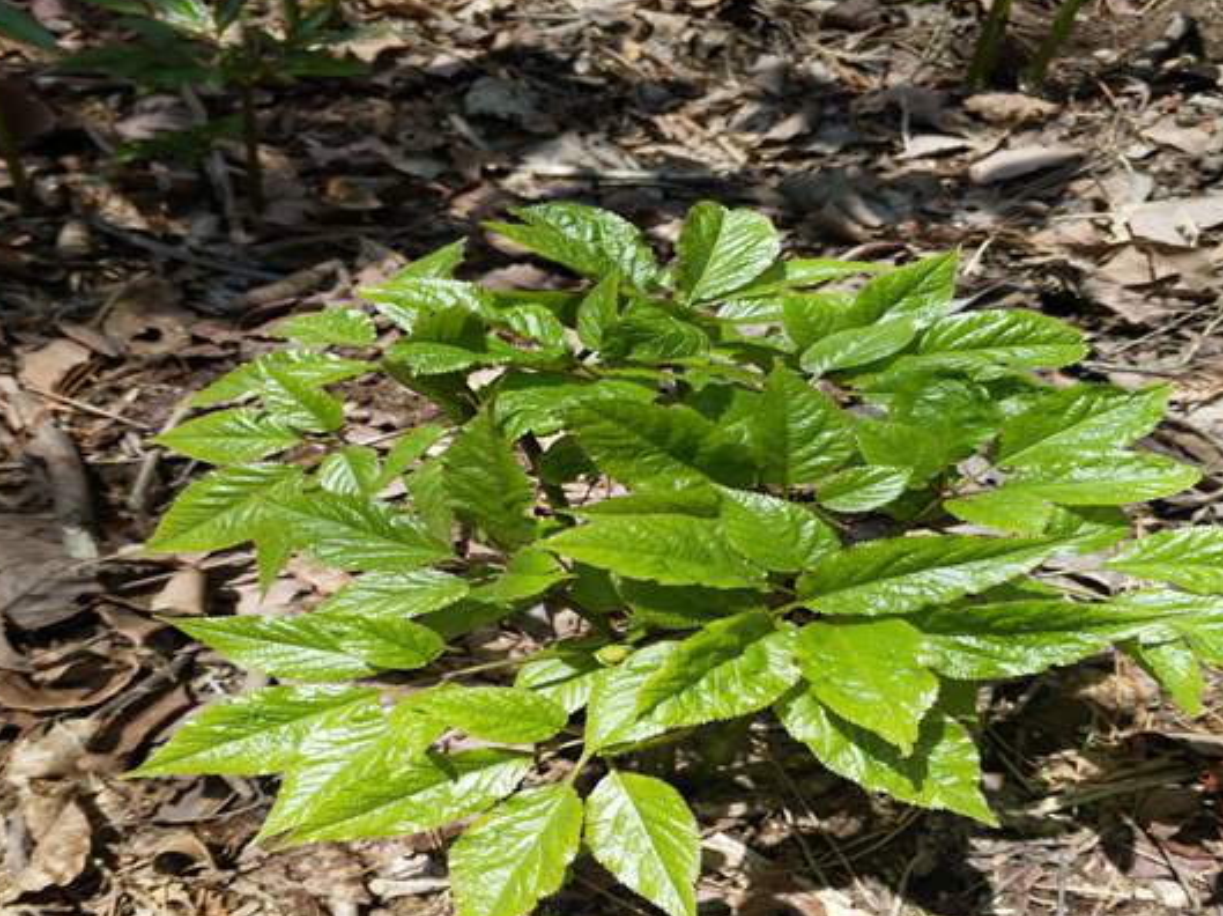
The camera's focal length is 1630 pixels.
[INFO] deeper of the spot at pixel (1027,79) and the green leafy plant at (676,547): The spot at pixel (1027,79)
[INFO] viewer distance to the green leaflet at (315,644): 18.7 inches
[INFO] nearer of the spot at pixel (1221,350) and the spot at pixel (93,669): The spot at pixel (93,669)
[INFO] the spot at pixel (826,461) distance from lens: 18.6 inches
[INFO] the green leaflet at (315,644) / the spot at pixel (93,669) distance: 8.0 inches
